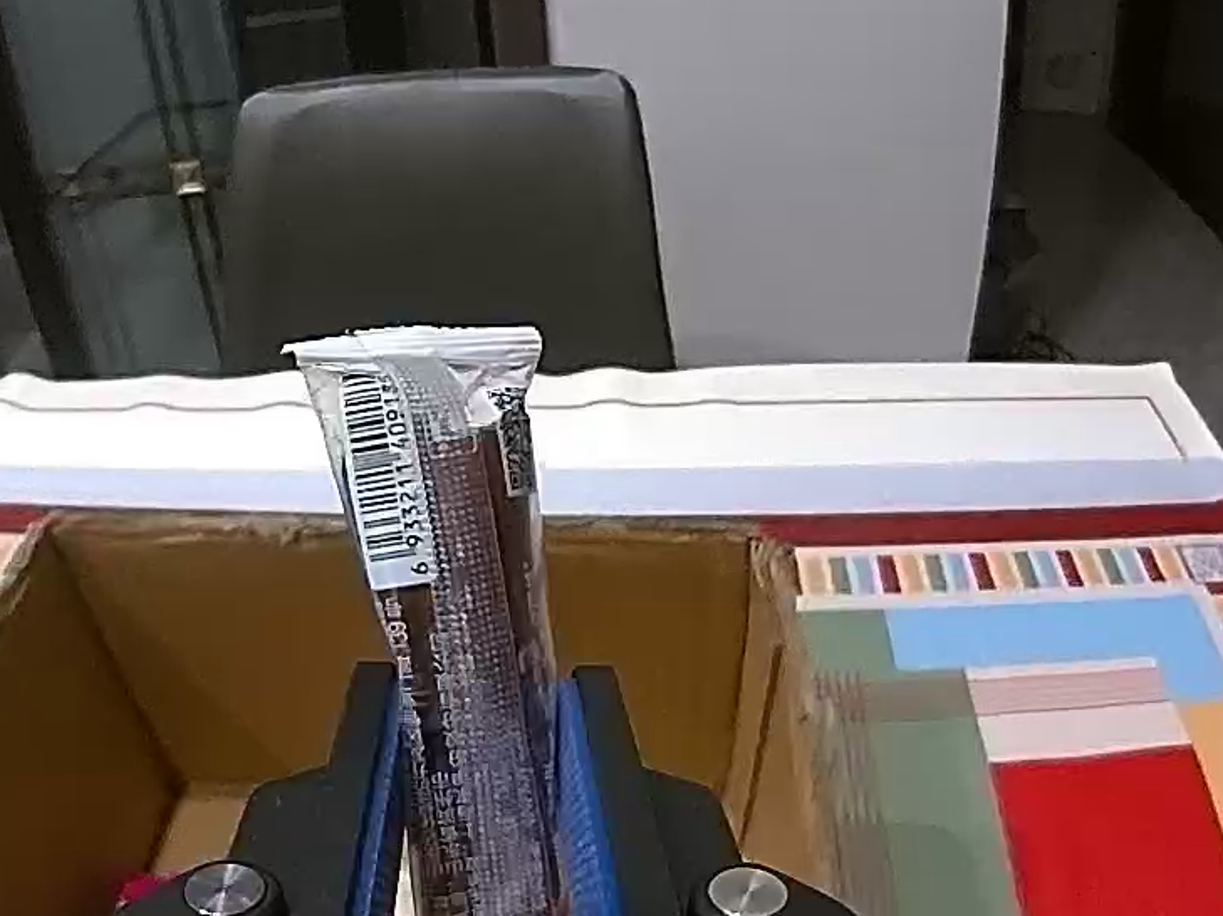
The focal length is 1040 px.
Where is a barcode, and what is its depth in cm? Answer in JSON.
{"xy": [385, 482], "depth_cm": 10.8}
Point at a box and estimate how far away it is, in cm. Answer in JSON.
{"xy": [161, 665], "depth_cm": 35.0}
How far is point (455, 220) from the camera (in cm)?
86.6
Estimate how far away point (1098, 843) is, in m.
0.33
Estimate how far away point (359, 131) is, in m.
0.87
